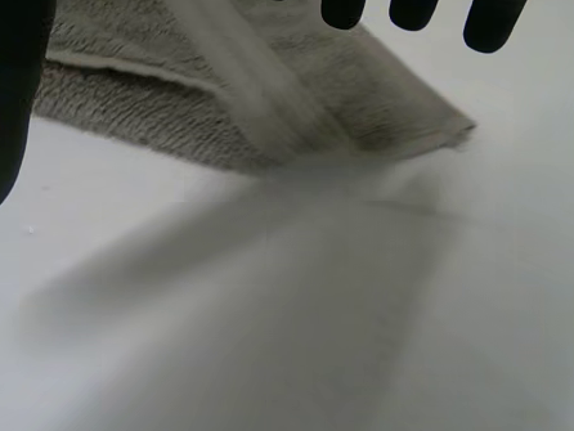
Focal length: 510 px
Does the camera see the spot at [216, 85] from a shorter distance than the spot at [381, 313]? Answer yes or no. no
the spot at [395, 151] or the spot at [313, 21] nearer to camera the spot at [395, 151]
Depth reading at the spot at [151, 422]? ~137 millimeters
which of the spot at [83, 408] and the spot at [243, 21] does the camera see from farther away the spot at [243, 21]
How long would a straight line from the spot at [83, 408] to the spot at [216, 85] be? ~143 millimeters
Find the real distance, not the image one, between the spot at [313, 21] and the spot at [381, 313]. ~173 millimeters
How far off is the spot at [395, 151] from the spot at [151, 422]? ~150 millimeters
